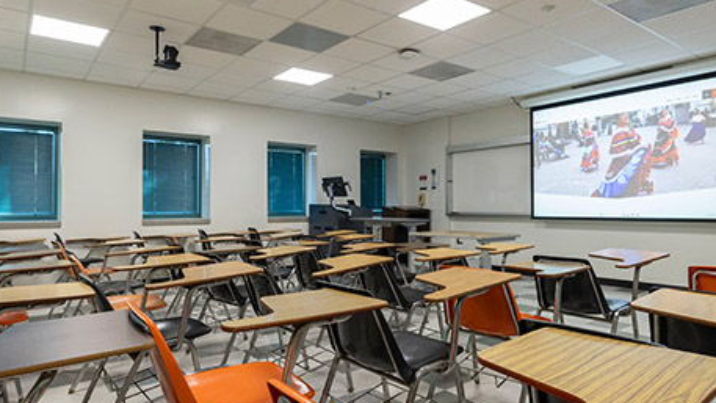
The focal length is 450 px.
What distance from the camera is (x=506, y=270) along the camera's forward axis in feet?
10.2

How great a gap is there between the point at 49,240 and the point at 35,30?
2.81 metres

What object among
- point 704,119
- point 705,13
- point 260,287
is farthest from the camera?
point 704,119

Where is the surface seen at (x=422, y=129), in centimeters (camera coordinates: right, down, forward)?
(139, -153, 945)

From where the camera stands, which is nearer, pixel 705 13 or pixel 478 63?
pixel 705 13

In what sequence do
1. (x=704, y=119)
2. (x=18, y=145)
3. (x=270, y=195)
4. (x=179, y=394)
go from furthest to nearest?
1. (x=270, y=195)
2. (x=18, y=145)
3. (x=704, y=119)
4. (x=179, y=394)

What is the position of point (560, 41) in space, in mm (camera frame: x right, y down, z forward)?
(2226, -1748, 4797)

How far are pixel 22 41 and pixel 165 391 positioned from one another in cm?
499

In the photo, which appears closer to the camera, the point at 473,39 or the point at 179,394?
the point at 179,394

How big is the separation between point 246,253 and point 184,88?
12.0ft

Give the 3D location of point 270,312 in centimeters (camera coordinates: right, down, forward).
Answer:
(-38, 50, 201)

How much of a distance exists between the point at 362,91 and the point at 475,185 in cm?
289

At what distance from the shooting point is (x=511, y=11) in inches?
161

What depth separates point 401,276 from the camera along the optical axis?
413 cm

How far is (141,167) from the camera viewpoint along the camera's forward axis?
6.87m

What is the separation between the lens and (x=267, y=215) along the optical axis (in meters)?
7.96

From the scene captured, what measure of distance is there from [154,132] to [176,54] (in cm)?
248

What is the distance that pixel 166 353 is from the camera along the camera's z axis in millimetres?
1424

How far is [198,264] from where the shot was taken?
3690 millimetres

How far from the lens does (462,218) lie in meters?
8.57

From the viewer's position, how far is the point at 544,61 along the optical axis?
18.0 feet

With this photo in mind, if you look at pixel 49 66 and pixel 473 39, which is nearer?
pixel 473 39

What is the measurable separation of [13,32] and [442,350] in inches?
206
